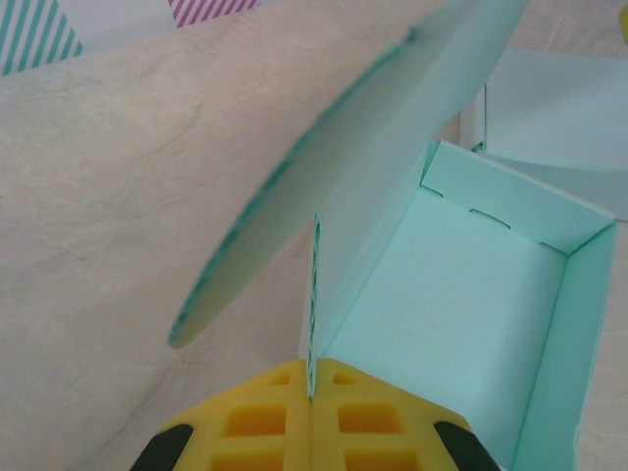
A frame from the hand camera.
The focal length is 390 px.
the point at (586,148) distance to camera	0.222 m
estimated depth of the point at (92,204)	0.262 m
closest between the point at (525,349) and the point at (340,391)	The point at (340,391)
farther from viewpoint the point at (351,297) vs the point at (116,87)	The point at (116,87)
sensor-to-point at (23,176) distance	0.278 m
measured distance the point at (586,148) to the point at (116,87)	0.350 m
